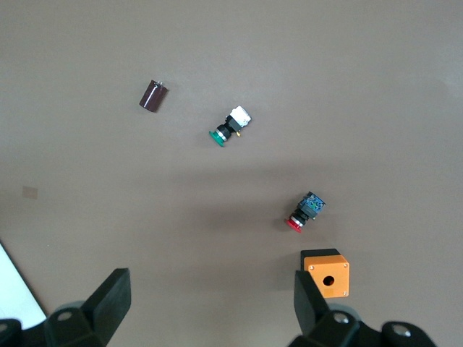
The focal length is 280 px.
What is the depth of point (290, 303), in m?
0.602
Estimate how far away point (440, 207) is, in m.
0.568
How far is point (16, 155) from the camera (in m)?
0.544
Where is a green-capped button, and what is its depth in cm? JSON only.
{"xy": [229, 126], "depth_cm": 51.5}
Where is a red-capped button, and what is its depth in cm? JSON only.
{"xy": [305, 212], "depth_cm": 53.9}
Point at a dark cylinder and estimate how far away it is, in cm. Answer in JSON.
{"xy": [153, 95], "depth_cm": 50.4}
